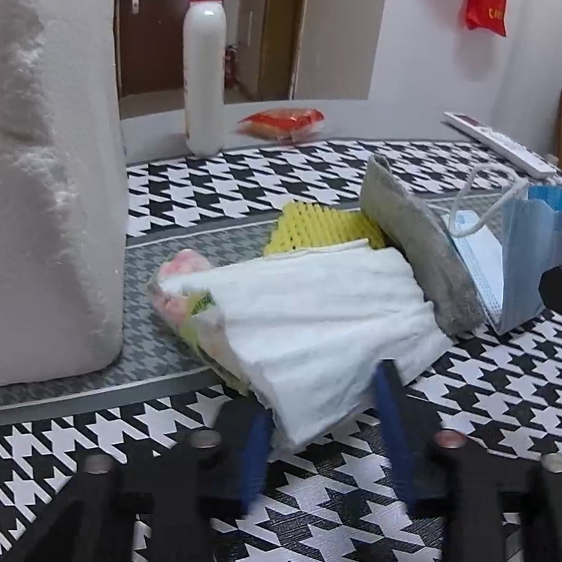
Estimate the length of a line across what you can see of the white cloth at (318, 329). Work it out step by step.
Actual size ≈ 6.1 cm
Endpoints: (273, 255), (362, 401)
Apparent size = √((362 − 273)² + (401 − 255)²) = 171 px
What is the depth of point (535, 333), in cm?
19.5
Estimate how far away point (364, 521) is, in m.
0.113
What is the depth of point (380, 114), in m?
0.472
